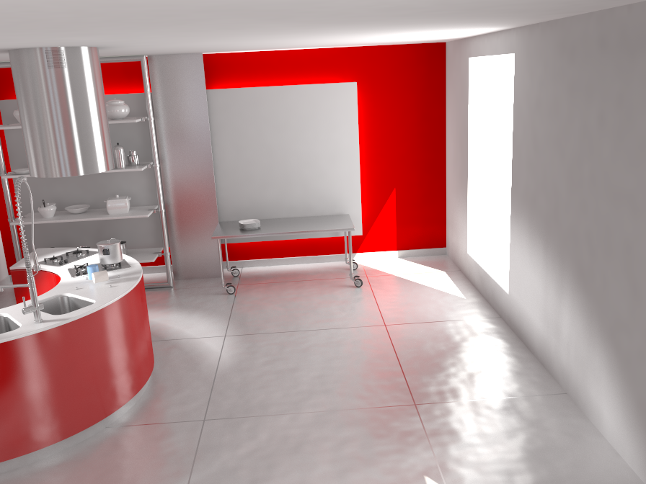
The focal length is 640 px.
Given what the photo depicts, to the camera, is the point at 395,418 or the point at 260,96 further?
the point at 260,96

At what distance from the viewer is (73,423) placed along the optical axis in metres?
4.22

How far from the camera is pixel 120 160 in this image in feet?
22.6

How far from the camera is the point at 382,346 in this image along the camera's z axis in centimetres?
555

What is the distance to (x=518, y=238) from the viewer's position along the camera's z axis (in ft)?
17.8

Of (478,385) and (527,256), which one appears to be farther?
(527,256)

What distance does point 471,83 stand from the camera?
6.67m

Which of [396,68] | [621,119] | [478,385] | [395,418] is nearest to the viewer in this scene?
[621,119]

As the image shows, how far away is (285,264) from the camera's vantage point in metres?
8.09

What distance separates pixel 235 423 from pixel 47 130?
258 cm

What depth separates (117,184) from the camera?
7.45 m

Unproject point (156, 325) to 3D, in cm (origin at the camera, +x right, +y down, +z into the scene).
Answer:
(-164, 82, 632)

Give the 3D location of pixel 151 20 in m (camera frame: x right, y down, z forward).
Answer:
(-0.81, -1.04, 3.02)

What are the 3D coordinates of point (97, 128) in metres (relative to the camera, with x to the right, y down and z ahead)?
(-1.75, -0.88, 5.00)

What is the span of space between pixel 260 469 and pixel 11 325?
1.89m

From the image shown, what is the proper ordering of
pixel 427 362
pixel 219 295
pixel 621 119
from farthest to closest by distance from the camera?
pixel 219 295
pixel 427 362
pixel 621 119

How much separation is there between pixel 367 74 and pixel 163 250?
3292 millimetres

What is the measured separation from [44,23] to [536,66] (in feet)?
11.3

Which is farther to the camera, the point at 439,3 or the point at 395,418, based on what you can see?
the point at 395,418

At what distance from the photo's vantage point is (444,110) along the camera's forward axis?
304 inches

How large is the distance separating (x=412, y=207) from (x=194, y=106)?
2.90 meters

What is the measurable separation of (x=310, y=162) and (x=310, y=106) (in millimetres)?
636

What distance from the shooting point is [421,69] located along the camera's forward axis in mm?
7580
